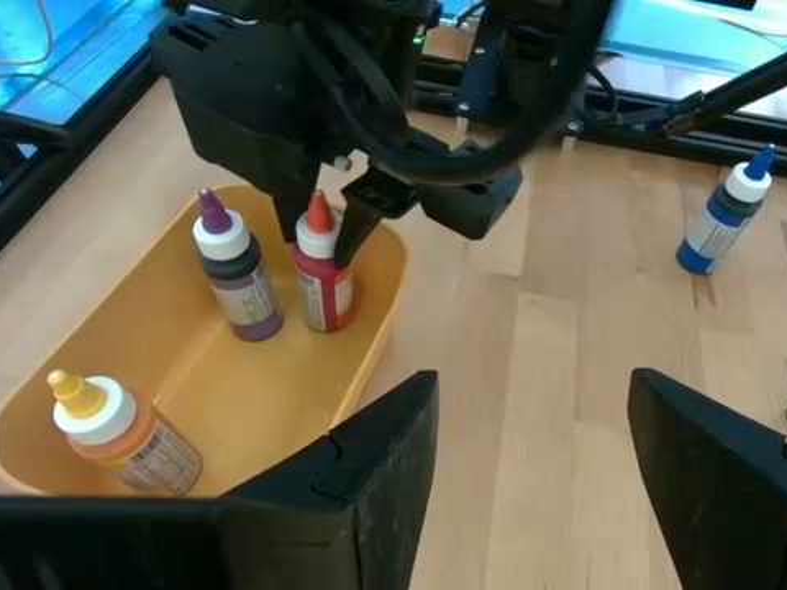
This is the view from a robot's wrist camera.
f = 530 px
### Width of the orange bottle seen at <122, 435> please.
1.2 inches.

